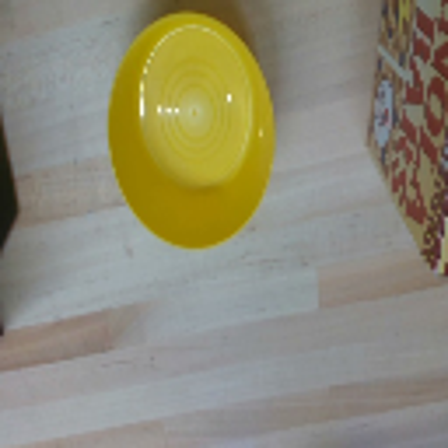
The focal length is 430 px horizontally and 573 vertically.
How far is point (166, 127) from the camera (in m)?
0.34
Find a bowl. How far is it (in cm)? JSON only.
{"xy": [190, 127], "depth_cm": 33.9}
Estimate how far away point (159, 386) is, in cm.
43.7
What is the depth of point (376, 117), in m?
0.32
